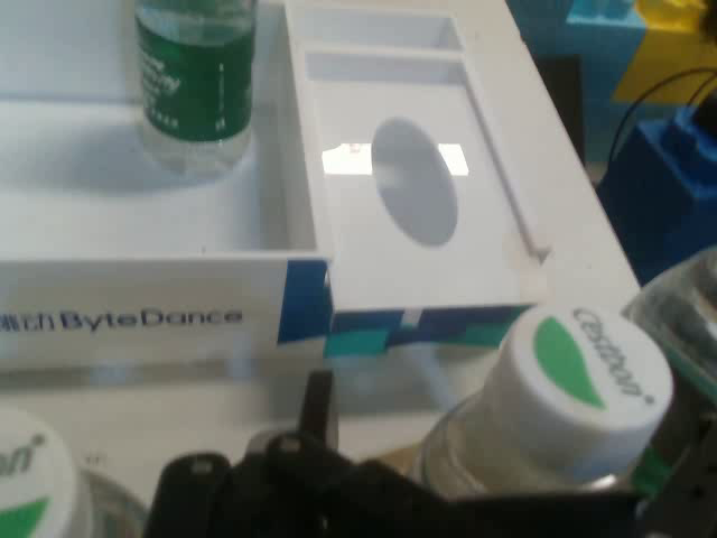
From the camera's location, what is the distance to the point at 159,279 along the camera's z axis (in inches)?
10.92

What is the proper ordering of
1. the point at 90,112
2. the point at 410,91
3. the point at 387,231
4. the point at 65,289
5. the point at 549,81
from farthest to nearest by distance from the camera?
the point at 549,81, the point at 90,112, the point at 410,91, the point at 387,231, the point at 65,289

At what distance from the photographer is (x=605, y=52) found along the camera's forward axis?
46.53 inches

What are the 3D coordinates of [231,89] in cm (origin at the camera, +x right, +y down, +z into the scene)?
(-6.8, -9.5, 36.0)

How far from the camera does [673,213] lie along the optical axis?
0.943 meters

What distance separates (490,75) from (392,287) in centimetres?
30.7

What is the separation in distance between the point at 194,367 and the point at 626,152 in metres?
0.850

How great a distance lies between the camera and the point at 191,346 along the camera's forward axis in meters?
0.320

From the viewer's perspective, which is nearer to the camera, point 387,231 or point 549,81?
point 387,231

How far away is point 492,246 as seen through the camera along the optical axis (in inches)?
12.30

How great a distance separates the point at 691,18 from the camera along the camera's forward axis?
118.3cm

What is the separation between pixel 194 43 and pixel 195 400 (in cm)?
17.1

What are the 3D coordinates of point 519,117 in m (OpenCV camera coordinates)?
(0.119, -0.112, 0.507)

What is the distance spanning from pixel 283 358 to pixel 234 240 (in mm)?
80

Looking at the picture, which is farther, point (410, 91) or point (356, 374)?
point (410, 91)

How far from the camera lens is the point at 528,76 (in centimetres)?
54.2

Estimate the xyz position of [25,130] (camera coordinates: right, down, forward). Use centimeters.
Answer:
(-19.7, -8.1, 40.4)

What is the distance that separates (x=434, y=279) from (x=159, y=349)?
132mm

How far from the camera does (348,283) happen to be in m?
0.283

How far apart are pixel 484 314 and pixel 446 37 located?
0.212 m

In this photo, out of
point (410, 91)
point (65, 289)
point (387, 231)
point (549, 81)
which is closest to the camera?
point (65, 289)

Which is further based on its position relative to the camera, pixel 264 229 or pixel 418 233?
pixel 264 229

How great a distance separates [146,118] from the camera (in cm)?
37.9
